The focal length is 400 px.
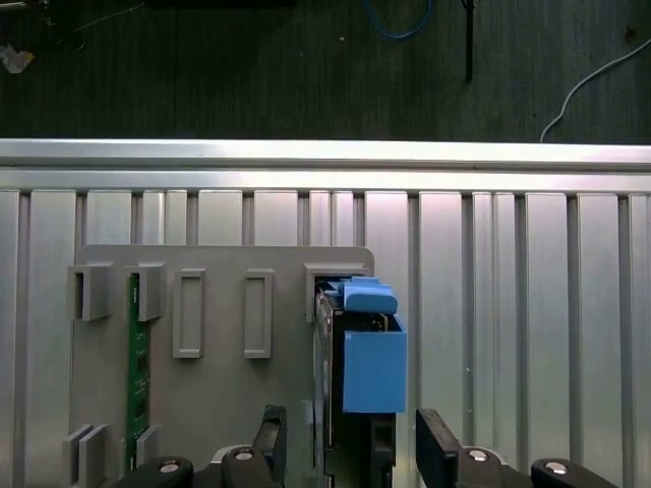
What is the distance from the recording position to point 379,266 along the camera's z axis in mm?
290

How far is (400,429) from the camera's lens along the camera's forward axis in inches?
11.31

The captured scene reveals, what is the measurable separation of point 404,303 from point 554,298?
4.42 inches

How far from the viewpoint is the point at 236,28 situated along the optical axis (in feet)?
3.578

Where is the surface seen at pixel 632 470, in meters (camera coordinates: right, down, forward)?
(0.226, 0.163, 0.294)

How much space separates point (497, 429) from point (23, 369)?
0.340 meters

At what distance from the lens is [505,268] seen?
0.962 feet

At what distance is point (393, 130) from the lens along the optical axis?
110.3 cm

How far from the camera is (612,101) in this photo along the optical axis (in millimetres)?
1143

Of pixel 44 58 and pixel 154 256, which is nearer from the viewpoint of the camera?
pixel 154 256

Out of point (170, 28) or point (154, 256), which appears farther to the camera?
point (170, 28)

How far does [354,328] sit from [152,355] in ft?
0.649

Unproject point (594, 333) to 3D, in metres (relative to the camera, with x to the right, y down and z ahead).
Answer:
(0.198, 0.063, 0.294)

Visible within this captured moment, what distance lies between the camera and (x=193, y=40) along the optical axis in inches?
42.67

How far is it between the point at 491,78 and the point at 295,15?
1.893 ft

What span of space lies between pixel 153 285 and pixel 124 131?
977 millimetres

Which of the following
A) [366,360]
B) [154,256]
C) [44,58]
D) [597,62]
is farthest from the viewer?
[597,62]

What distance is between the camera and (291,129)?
1.089m

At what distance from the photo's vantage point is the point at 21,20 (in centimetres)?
107.1

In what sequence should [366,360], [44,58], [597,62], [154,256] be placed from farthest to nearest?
1. [597,62]
2. [44,58]
3. [154,256]
4. [366,360]

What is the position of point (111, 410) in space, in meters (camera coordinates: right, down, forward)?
(-0.147, 0.111, 0.274)

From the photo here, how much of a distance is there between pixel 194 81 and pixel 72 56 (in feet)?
1.102
